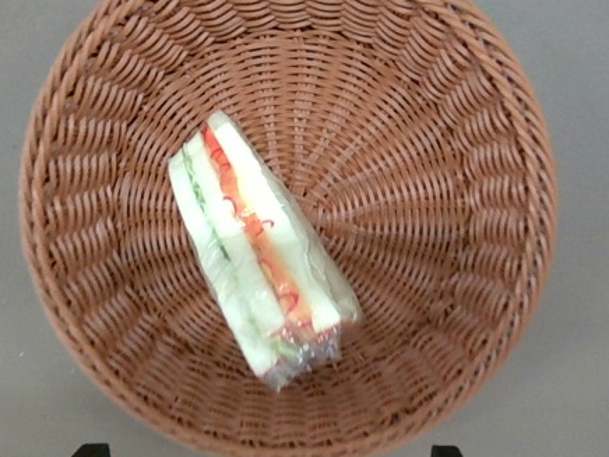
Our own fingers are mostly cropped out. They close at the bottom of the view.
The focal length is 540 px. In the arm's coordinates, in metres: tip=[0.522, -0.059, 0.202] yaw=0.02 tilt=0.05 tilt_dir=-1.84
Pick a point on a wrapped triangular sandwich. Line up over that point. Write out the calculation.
Wrapped triangular sandwich: pixel (260, 249)
Where the gripper would land: (288, 364)
Offset right in the picture ≈ -0.014 m
Offset up in the picture ≈ 0.046 m
Picture right, in the arm's axes = (cos(yaw), sin(yaw)) = (cos(0.02), sin(0.02)) = (1.000, 0.020)
Picture up, in the arm's axes = (-sin(yaw), cos(yaw)) = (-0.020, 1.000)
Move = offset right × picture right + offset up × picture up = -0.014 × (1.000, 0.020) + 0.046 × (-0.020, 1.000) = (-0.015, 0.046) m
Goal = tip + move = (0.522, -0.059) + (-0.015, 0.046) = (0.507, -0.013) m
Length of the move = √((-0.015)² + 0.046²) = 0.048 m
Already lined up (within 0.02 m)? 0.048 ≥ 0.02, so no
